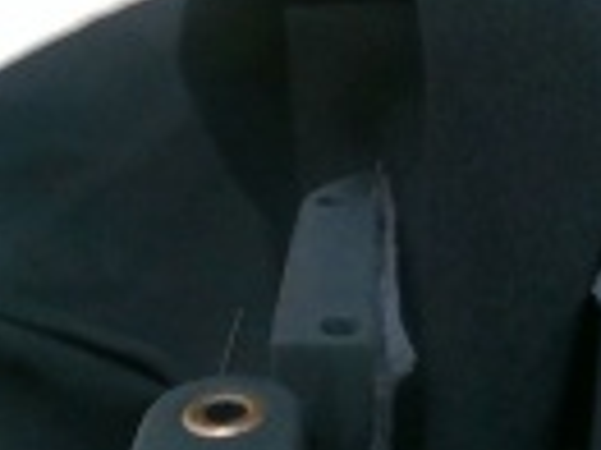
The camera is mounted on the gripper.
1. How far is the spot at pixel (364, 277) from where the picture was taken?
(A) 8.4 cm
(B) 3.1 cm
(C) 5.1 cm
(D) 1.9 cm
(A) 8.4 cm
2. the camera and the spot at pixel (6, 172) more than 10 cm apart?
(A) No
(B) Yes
(B) Yes
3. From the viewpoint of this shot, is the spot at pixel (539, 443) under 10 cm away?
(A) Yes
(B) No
(A) Yes
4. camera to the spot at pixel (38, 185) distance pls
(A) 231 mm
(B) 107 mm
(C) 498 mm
(A) 231 mm
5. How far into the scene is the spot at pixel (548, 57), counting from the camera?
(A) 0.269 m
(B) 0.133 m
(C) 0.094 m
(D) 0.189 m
(C) 0.094 m
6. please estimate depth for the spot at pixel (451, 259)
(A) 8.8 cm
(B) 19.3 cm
(A) 8.8 cm
